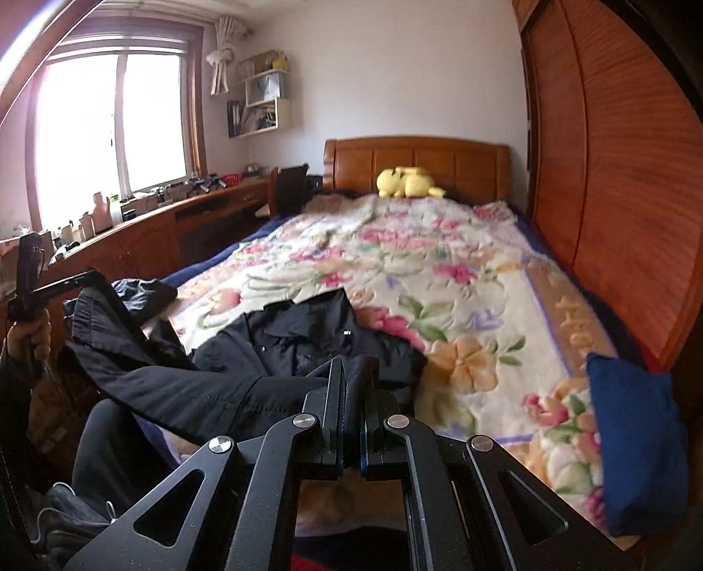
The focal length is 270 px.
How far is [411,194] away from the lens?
160.6 cm

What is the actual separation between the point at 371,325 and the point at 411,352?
137 millimetres

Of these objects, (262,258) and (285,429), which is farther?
(262,258)

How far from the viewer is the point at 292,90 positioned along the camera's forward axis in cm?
176.2

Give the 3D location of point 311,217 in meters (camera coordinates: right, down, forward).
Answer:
(-0.225, -0.465, 1.521)

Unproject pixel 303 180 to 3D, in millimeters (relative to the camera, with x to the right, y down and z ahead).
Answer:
(-320, -804, 1728)

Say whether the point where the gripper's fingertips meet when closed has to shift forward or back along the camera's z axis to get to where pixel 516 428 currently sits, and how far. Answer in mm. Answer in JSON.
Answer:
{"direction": "forward", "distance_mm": 201}

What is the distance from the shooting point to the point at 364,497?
0.273 metres

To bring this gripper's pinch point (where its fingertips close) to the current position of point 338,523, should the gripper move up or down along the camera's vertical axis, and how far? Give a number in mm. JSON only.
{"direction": "down", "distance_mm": 227}

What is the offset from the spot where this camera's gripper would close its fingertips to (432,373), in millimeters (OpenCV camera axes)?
(146, 97, 340)

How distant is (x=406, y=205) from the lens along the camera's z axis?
1557 mm

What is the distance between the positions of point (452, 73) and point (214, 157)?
1950mm

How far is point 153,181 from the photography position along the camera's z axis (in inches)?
57.42

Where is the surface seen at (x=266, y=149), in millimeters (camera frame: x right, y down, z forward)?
(-751, -1331, 2121)

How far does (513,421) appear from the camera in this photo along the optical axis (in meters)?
0.343

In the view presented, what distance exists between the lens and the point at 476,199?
1.645 metres

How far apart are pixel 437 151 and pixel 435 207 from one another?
540 mm

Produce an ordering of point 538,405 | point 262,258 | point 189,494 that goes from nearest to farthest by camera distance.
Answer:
point 189,494, point 538,405, point 262,258

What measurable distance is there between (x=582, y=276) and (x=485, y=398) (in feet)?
2.420

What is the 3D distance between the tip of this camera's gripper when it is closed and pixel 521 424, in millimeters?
369

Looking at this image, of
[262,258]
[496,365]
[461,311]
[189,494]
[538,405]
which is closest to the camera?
[189,494]

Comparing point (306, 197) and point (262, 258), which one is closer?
point (262, 258)

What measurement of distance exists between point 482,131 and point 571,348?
68.38 inches

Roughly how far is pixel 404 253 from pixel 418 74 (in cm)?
154.5

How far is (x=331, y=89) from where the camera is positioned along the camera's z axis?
1687 millimetres

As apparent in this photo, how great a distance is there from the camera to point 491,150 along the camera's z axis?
1500mm

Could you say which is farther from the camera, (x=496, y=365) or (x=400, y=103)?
(x=400, y=103)
